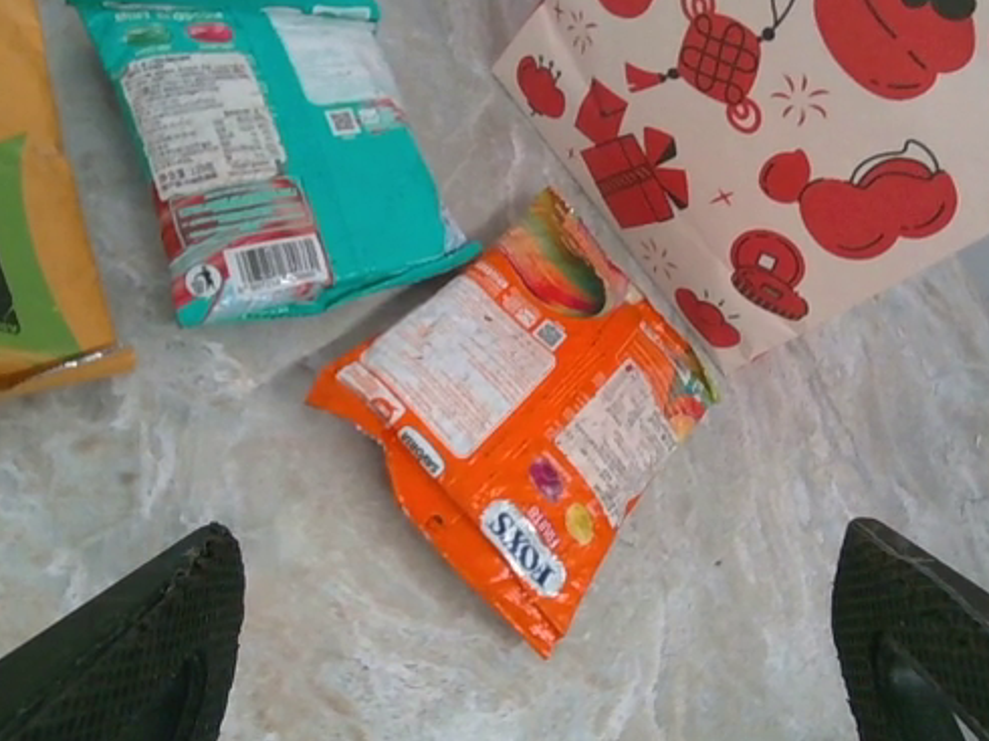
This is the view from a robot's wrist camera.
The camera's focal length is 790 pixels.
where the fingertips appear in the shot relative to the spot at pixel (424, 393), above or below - below
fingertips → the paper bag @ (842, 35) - 9 in
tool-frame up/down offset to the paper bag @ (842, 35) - 1 in up
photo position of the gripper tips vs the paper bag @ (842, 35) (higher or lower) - lower
